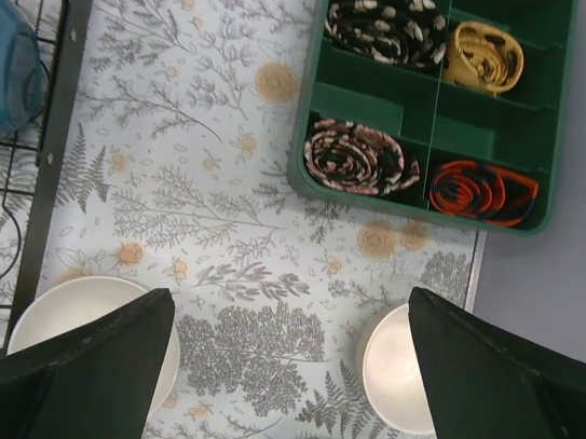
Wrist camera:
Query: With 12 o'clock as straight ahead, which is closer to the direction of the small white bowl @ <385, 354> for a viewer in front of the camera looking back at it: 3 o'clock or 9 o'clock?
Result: 9 o'clock.
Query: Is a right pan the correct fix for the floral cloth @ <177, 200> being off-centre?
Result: No.
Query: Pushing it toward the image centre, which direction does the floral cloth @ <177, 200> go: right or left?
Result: Right.
